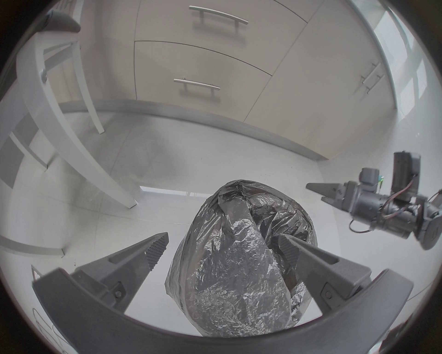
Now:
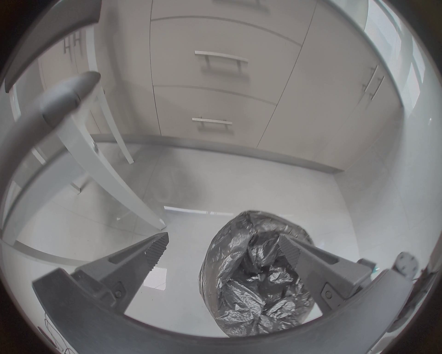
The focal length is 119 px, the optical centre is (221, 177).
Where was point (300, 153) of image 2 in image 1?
[288, 134]
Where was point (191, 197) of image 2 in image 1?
[167, 171]
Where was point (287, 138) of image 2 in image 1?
[277, 115]
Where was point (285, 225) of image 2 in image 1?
[282, 200]
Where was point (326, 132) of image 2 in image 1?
[317, 116]
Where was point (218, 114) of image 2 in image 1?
[205, 77]
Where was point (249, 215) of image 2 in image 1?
[240, 186]
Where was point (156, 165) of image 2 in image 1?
[128, 135]
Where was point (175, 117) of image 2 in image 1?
[155, 78]
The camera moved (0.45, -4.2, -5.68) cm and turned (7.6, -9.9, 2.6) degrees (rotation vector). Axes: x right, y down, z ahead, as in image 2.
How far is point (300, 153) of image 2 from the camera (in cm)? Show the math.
Match in image 1: (288, 134)
Lens distortion: too large to triangulate
Depth by eye ≈ 57.0 cm
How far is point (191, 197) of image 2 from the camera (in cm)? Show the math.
Match in image 1: (167, 171)
Lens distortion: small
With the camera's turn undone = (167, 171) rotated by (-7.6, 9.9, -2.6) degrees = (190, 189)
Shift in y = 189 - 197 = -8 px, too small to triangulate
Depth by eye ≈ 48.4 cm
